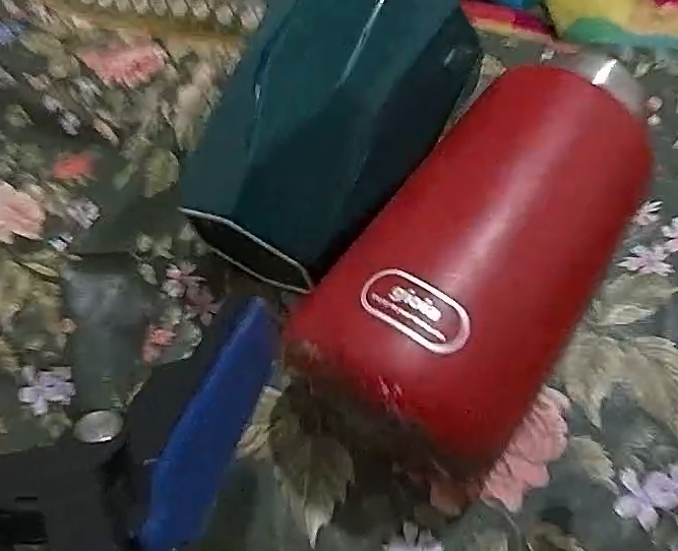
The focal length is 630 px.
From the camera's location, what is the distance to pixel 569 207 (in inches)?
5.64

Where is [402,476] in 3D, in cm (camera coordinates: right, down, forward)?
(1.5, 5.7, 17.2)

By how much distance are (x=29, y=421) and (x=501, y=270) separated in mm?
195

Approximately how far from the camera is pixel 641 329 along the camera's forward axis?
184 mm

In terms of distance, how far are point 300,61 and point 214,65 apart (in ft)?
0.722

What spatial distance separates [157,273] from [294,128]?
8.4 cm

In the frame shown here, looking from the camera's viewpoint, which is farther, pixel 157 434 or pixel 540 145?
pixel 540 145

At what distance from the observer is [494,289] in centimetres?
13.3

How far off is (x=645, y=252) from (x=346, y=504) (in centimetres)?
12.8

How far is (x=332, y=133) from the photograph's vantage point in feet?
0.511

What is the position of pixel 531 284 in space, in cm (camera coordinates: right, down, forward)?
(4.3, 0.3, 13.6)

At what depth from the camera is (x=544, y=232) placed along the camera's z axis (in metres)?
0.140

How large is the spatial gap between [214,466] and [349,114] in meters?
0.098

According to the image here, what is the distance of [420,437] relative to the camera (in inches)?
5.20

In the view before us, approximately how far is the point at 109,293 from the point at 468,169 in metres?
0.137

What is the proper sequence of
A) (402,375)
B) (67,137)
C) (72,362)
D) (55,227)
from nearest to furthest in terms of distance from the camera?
1. (402,375)
2. (72,362)
3. (55,227)
4. (67,137)

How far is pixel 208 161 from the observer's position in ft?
0.540

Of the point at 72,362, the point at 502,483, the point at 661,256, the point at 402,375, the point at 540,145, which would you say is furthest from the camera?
the point at 72,362

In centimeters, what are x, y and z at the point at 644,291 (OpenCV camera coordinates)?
(9.9, 0.8, 18.9)

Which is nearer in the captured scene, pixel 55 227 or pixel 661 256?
pixel 661 256

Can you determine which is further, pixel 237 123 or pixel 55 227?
pixel 55 227

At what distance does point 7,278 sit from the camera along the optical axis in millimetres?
244

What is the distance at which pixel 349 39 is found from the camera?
156mm
